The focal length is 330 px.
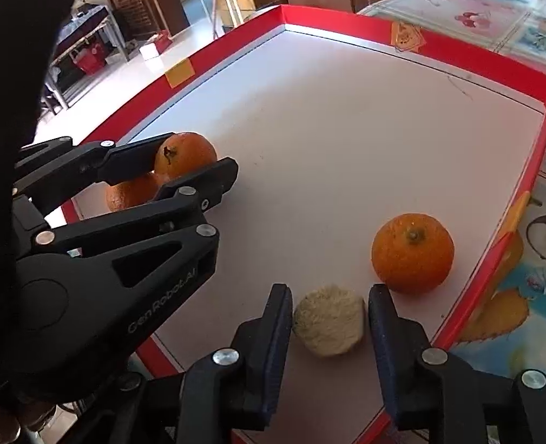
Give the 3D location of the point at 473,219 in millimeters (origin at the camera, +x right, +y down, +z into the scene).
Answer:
(90, -1, 131)

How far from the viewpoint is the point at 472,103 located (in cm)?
17.2

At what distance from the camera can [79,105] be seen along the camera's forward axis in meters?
2.652

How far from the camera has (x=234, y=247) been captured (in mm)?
159

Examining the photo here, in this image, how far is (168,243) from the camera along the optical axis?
97 mm

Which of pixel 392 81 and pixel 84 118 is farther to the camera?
pixel 84 118

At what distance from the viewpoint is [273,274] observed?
145 mm

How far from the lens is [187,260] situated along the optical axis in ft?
0.305

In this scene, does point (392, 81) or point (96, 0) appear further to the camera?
point (96, 0)

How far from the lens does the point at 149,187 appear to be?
16.5 centimetres

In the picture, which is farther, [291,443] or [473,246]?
[473,246]

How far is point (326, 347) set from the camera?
0.107 m

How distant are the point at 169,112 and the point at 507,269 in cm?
25.1

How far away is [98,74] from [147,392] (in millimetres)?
3928

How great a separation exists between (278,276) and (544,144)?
137 mm

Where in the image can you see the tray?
(539, 141)

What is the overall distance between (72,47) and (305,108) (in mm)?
3495

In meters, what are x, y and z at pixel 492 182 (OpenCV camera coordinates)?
(0.108, -0.019, 0.139)
